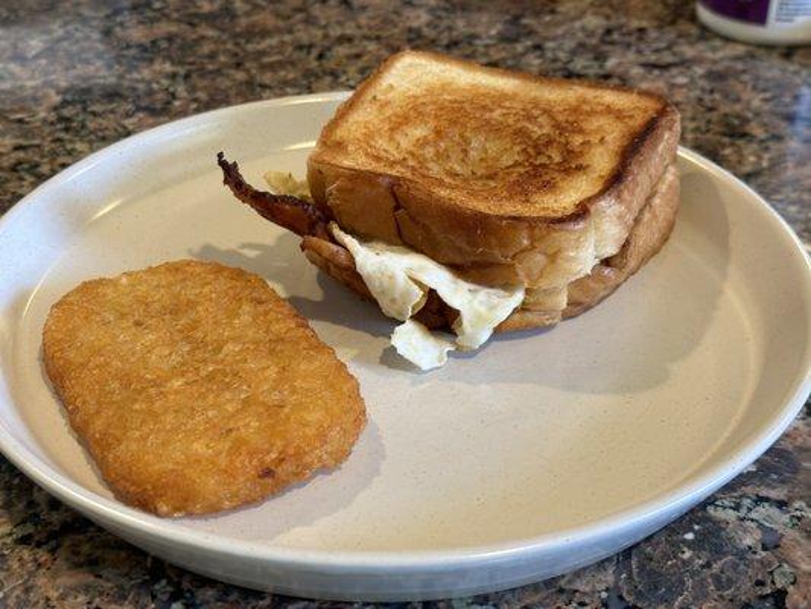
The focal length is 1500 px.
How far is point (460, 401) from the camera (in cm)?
42.1
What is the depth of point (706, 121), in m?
0.60
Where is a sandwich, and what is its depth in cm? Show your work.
Pixel: (478, 197)
Endpoints: (236, 197), (674, 183)
Span in the image = √((674 - 236)² + (197 - 183)²) = 438 px
True span ≈ 13.1 cm
Distance = focal length × true span / span in the image = 1500 × 13.1 / 438 = 44.9 cm
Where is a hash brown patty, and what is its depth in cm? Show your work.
Pixel: (198, 385)
Endpoints: (43, 334), (353, 440)
Span in the image = √((353 - 43)² + (440 - 334)²) = 328 px
True span ≈ 8.8 cm
Distance = focal length × true span / span in the image = 1500 × 8.8 / 328 = 40.2 cm
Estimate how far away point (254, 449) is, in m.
0.38
